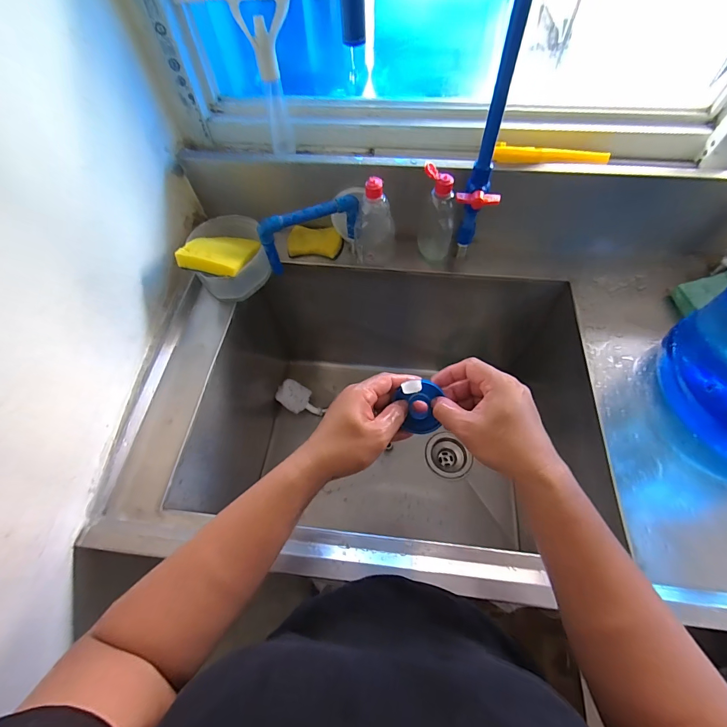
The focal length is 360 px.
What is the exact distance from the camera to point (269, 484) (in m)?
0.32

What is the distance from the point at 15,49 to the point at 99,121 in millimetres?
110

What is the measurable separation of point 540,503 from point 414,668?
0.15 m

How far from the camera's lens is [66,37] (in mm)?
433

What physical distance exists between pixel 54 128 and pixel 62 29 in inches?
4.67

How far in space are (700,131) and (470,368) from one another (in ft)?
2.09

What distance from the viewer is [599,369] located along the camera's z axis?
0.57 m

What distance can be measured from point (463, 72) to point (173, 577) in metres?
0.94

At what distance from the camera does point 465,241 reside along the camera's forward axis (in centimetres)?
66.0

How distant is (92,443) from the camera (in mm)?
478

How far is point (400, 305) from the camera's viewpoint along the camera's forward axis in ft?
4.14

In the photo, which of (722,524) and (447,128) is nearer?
(722,524)

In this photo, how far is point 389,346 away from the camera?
133.8cm

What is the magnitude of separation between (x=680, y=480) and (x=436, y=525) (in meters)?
0.47

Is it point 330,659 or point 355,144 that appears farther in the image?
point 355,144

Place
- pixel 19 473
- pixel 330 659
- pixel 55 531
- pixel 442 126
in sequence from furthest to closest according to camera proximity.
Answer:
pixel 442 126, pixel 55 531, pixel 19 473, pixel 330 659

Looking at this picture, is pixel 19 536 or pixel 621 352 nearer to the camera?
pixel 19 536

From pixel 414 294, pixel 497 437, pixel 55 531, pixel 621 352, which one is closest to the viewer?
pixel 497 437

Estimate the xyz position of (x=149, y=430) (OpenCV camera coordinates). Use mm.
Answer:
(-324, 101, 548)

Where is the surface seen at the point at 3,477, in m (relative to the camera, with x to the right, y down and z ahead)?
(-0.355, 0.112, 0.358)

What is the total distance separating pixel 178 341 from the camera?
621 mm

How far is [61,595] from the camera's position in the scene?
0.43m

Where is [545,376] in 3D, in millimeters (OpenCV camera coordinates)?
(392, 29, 783)
